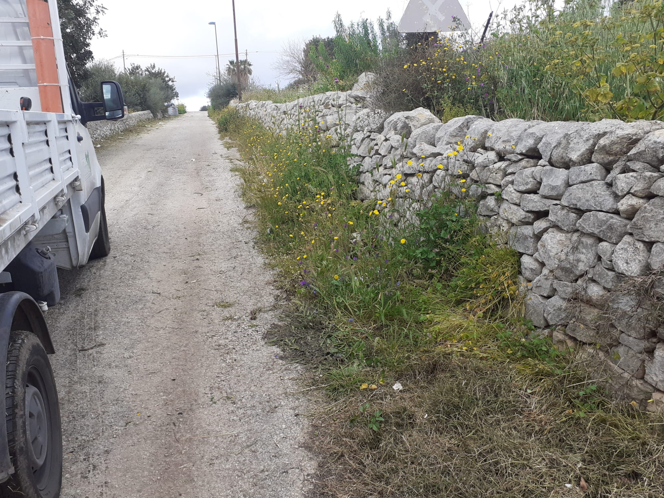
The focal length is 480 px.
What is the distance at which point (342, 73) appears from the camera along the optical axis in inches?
439

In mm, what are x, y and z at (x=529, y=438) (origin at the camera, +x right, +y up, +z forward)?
(1175, -1125, 2840)

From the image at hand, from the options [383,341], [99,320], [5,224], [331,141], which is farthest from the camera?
[331,141]

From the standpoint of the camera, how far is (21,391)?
2.22 meters

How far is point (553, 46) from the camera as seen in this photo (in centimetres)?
547

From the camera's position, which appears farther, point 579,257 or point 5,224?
point 579,257

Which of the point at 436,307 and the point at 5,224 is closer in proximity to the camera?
the point at 5,224

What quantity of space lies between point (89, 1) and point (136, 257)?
497 inches

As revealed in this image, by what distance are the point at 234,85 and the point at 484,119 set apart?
108 ft

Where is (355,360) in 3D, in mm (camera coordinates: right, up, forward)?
(188, -880, 3779)

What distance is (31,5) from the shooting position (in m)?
4.57

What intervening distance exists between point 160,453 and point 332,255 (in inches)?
106

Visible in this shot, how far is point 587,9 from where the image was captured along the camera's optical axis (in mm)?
5840

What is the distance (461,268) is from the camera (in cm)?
417

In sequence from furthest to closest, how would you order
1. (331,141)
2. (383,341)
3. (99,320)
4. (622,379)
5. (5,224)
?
(331,141) > (99,320) > (383,341) > (622,379) > (5,224)

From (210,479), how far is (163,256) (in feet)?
13.1

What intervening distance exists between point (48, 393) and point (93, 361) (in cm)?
136

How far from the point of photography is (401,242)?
4.47 m

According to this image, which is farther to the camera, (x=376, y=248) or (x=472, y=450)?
(x=376, y=248)

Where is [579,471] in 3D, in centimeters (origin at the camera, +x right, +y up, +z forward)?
(134, -120, 259)

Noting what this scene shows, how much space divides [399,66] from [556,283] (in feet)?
17.1

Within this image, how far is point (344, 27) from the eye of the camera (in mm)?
12648

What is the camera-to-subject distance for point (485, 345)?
3619mm
